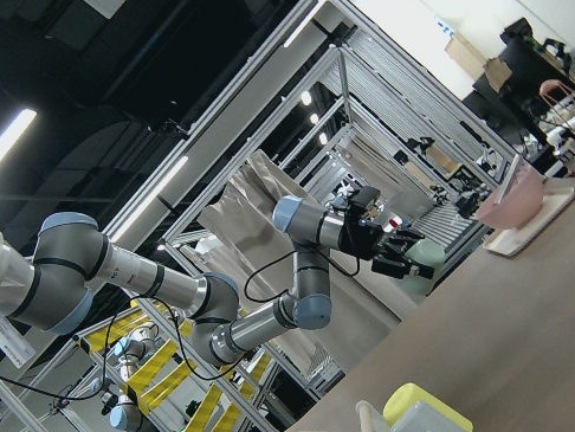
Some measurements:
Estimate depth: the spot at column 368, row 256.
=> roughly 1.01 meters
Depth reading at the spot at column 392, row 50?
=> roughly 1.67 meters
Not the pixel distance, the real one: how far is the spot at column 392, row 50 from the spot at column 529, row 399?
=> roughly 1.18 meters
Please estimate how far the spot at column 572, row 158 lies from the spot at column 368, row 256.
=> roughly 0.77 meters
